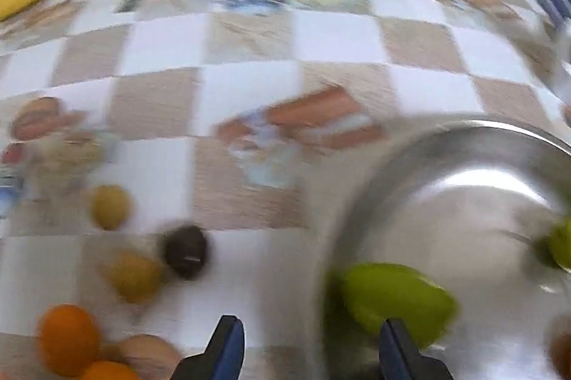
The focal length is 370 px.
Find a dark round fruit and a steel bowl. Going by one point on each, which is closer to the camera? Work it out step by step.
Dark round fruit: pixel (185, 249), depth ≈ 17.3 cm
Steel bowl: pixel (459, 147), depth ≈ 20.1 cm
Compare the depths: 17.3 < 20.1
Closer: dark round fruit
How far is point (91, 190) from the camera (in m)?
0.200
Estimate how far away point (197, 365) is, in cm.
9.1
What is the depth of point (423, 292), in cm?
15.9
